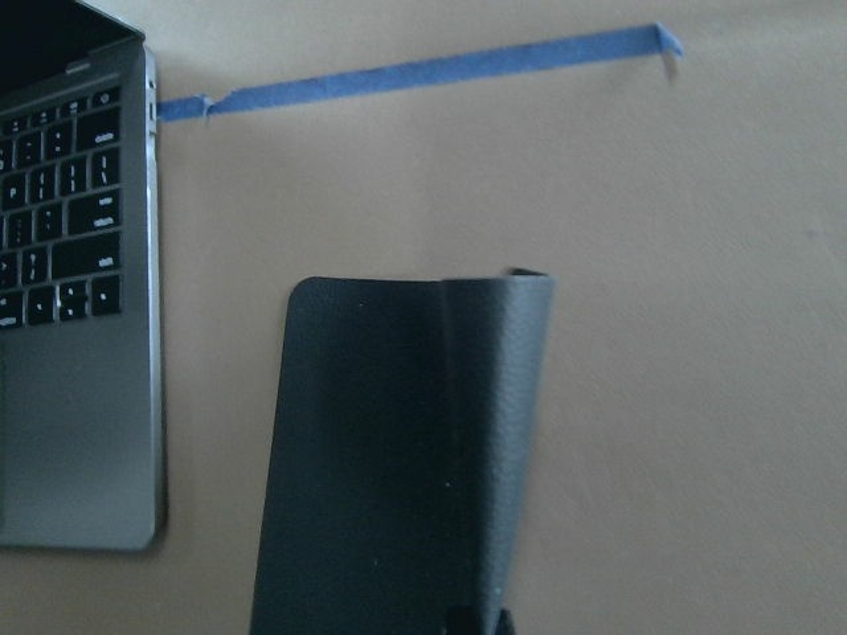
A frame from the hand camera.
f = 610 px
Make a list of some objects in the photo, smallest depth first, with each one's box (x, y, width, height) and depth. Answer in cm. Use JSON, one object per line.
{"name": "blue tape strip", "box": [157, 22, 526, 100], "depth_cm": 19.6}
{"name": "gray laptop", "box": [0, 0, 163, 549], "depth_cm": 25.8}

